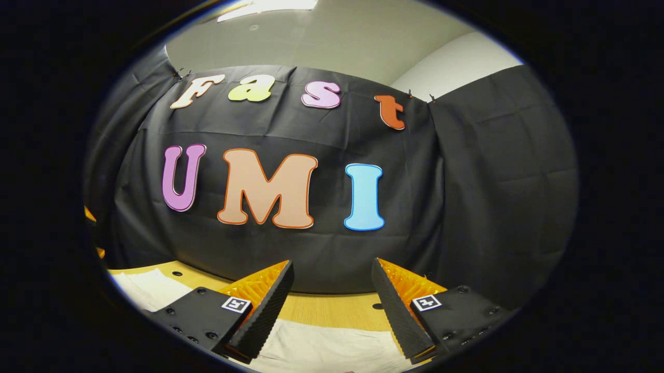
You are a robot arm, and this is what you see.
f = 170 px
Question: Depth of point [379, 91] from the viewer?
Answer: Approx. 77.2 cm.

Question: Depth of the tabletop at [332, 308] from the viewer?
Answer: Approx. 46.7 cm.

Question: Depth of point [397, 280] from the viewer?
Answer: Approx. 10.7 cm.

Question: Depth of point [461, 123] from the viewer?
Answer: Approx. 64.0 cm.

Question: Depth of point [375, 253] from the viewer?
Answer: Approx. 60.0 cm.

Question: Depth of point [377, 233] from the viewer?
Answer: Approx. 61.6 cm.

